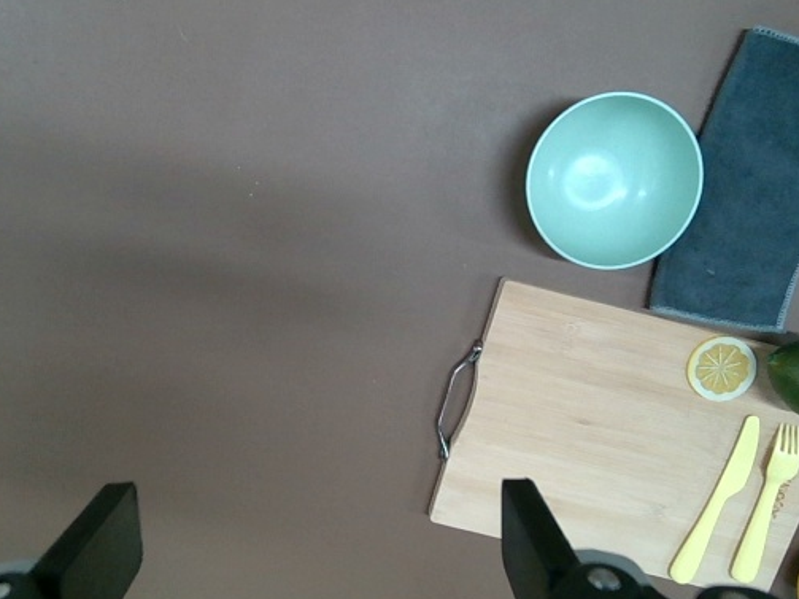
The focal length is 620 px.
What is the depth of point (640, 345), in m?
0.529
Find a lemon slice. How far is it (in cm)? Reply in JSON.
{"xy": [720, 366], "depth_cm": 52.8}
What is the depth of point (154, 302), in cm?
54.1
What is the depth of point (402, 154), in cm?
51.3
